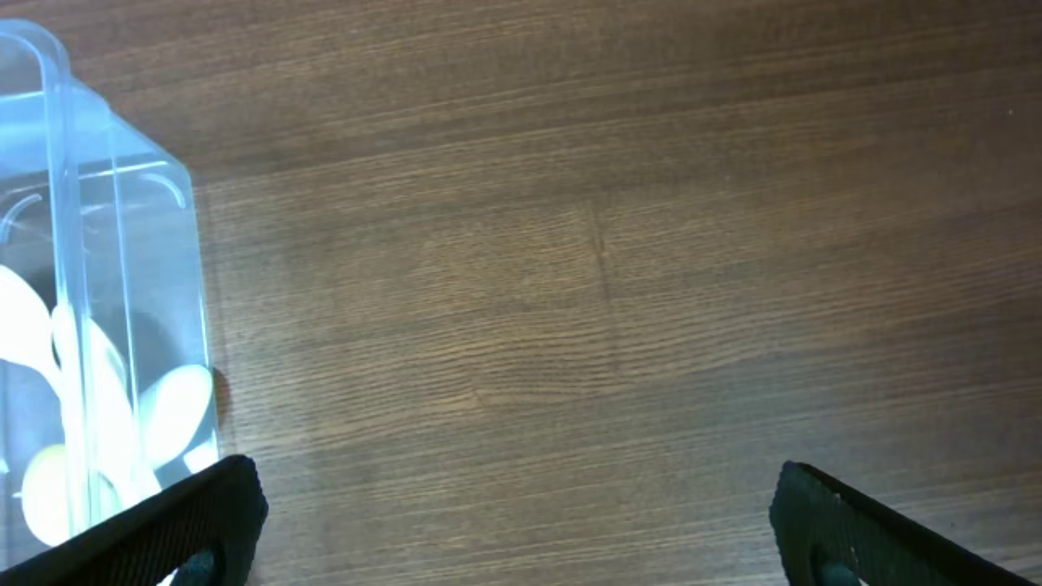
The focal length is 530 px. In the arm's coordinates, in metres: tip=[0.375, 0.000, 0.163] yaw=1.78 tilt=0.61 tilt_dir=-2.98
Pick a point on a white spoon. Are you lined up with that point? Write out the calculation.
White spoon: at (175, 399)
Where the gripper would land if it went straight down: (507, 424)
Error right in the picture: about -0.161 m
Error up in the picture: about 0.011 m
Picture right, in the arm's axes = (cos(yaw), sin(yaw)) = (cos(1.78), sin(1.78)) = (-0.208, 0.978)
Picture up, in the arm's axes = (-sin(yaw), cos(yaw)) = (-0.978, -0.208)
Move = error right * picture right + error up * picture up = -0.161 * (-0.208, 0.978) + 0.011 * (-0.978, -0.208) = (0.023, -0.160) m
New position = tip + move = (0.375, 0.000) + (0.023, -0.160) = (0.398, -0.160) m
Distance to move = sqrt(0.023^2 + (-0.160)^2) = 0.162 m
Lined up (within 0.02 m)? 0.162 >= 0.02, so no
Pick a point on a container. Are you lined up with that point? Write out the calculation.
Container: at (100, 235)
Where the gripper would land if it went straight down: (507, 424)
Error right in the picture: about -0.218 m
Error up in the picture: about 0.096 m
Picture right, in the arm's axes = (cos(yaw), sin(yaw)) = (cos(1.78), sin(1.78)) = (-0.208, 0.978)
Picture up, in the arm's axes = (-sin(yaw), cos(yaw)) = (-0.978, -0.208)
Move = error right * picture right + error up * picture up = -0.218 * (-0.208, 0.978) + 0.096 * (-0.978, -0.208) = (-0.049, -0.233) m
New position = tip + move = (0.375, 0.000) + (-0.049, -0.233) = (0.326, -0.233) m
Distance to move = sqrt((-0.049)^2 + (-0.233)^2) = 0.238 m
Lined up (within 0.02 m)? 0.238 >= 0.02, so no
